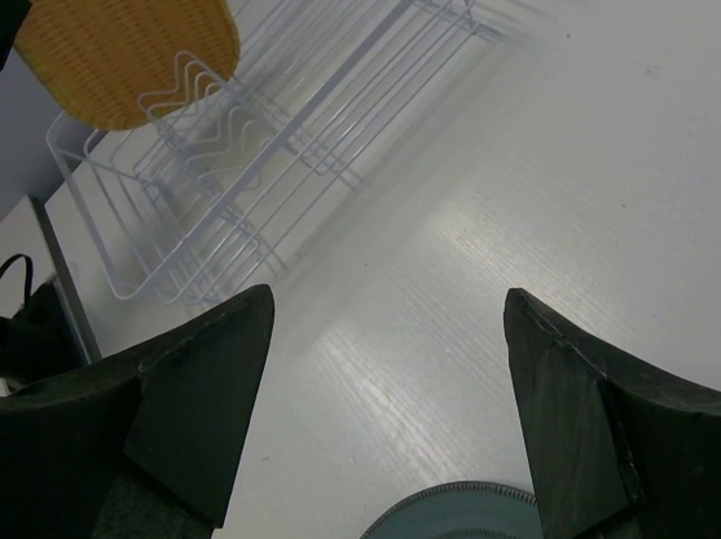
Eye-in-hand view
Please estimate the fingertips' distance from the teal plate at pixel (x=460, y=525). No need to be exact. Around 25 centimetres, I'd say.
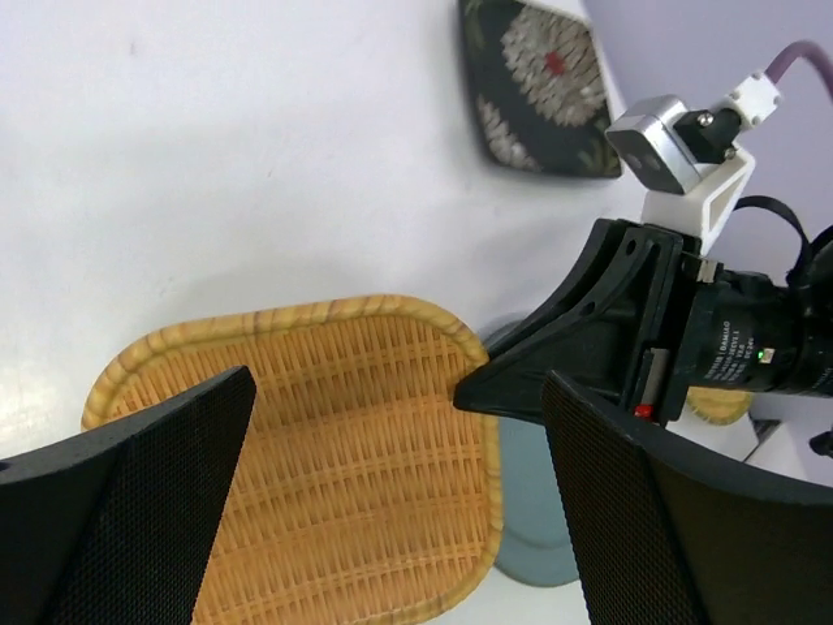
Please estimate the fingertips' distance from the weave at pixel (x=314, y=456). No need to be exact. Around 14 centimetres, I'd say.
